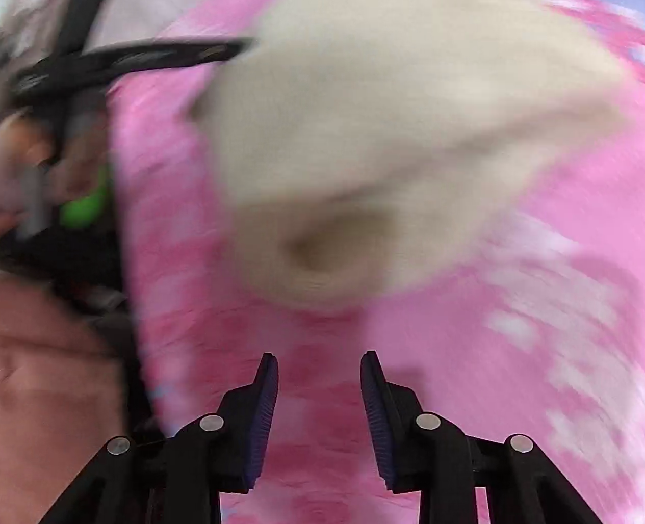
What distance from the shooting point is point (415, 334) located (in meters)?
0.16

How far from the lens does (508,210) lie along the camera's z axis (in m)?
0.15

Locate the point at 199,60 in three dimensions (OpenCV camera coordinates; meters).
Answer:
(-0.074, -0.125, 0.156)

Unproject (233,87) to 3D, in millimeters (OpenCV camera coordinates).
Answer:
(-54, -109, 169)

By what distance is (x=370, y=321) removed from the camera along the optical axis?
171 millimetres

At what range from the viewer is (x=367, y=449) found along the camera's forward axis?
0.490ft

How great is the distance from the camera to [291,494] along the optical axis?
15.9 cm

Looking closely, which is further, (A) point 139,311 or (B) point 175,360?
(A) point 139,311

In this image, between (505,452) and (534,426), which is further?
(534,426)

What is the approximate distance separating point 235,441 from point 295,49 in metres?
0.18

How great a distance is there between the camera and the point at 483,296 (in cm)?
14.5

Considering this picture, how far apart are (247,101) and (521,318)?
0.613 feet

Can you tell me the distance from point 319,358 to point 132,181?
0.37m

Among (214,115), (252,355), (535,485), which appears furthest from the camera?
(252,355)

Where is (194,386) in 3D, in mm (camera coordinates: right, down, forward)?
(-100, 95, 218)

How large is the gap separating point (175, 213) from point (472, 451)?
31.7 centimetres

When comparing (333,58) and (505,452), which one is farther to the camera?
(333,58)

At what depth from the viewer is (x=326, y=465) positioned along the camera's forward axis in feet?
0.51

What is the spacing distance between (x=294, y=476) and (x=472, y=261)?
0.16 m

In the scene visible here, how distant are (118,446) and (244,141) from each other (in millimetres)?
152

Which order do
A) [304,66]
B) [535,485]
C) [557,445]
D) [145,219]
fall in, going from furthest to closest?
[145,219]
[304,66]
[557,445]
[535,485]

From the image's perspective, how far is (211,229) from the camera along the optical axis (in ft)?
0.86

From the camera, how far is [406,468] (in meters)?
0.06
